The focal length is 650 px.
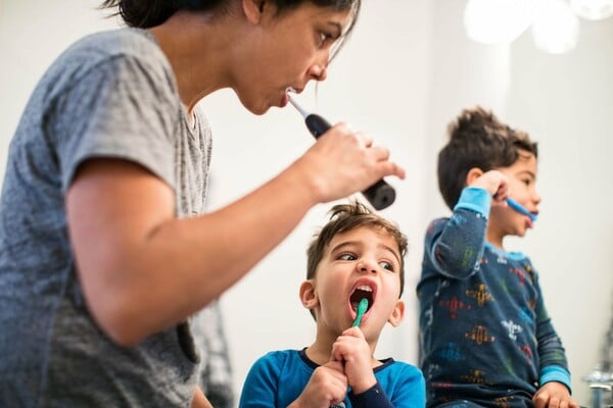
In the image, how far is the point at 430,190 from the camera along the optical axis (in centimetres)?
179

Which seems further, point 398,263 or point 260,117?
point 260,117

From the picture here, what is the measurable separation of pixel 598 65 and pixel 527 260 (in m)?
0.60

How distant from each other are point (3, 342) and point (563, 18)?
1601 millimetres

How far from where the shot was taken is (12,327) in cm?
51

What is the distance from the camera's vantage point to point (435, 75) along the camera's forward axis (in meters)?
1.85

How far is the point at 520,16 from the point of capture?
5.65 ft

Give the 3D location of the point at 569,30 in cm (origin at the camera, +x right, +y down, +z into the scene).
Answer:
(69, -46, 170)

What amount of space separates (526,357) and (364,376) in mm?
569

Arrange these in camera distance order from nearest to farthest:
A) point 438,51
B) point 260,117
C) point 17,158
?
point 17,158
point 260,117
point 438,51

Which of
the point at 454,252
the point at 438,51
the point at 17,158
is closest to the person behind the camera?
the point at 17,158

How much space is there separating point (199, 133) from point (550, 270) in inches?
46.3

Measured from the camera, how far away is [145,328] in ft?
1.50

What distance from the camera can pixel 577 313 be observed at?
161 centimetres

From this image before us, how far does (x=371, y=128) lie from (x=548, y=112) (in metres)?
0.47

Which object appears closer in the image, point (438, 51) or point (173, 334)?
point (173, 334)

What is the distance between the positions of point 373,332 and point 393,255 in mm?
130

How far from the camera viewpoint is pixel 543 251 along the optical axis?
5.50 feet

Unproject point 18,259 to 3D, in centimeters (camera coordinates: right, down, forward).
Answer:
(-24, 5, 53)

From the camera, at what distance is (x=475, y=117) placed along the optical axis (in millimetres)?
1585

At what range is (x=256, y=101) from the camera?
742mm

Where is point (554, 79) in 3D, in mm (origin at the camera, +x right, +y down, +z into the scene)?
(658, -333, 1719)

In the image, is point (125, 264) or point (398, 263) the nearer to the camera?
point (125, 264)
